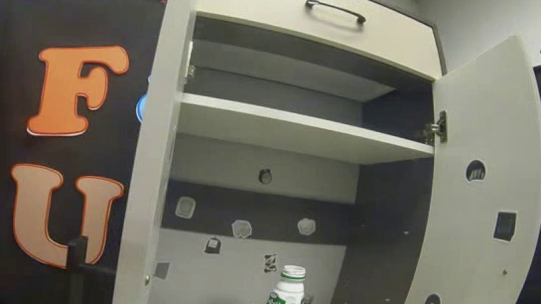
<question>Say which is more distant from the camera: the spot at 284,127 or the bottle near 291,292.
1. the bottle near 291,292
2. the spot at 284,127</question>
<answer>2</answer>
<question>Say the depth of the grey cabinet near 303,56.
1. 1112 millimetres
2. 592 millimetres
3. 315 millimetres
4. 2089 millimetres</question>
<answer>2</answer>
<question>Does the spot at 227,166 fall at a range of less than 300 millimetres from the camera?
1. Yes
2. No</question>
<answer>2</answer>
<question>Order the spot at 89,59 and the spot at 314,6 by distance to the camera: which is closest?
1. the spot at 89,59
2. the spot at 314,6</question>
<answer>2</answer>
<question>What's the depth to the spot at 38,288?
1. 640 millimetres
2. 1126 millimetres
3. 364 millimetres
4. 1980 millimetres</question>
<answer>1</answer>
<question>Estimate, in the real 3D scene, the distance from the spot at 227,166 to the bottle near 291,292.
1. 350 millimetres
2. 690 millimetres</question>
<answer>1</answer>
